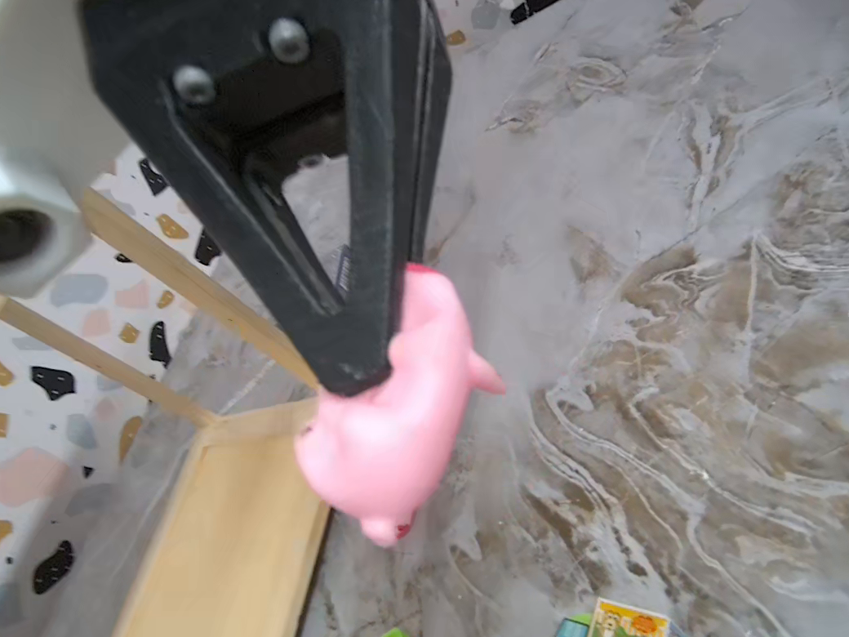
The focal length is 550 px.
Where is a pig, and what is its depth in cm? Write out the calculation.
Pixel: (375, 446)
Edges: (333, 506), (465, 314)
Size in pixels = sqrt((465 - 333)^2 + (506 - 314)^2) = 233 px
Physical size ≈ 4.3 cm
Distance = focal length * physical size / size in pixels = 550 * 4.3 / 233 = 10.2 cm
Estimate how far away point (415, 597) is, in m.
0.29
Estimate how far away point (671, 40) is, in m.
0.40
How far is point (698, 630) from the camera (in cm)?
21.5
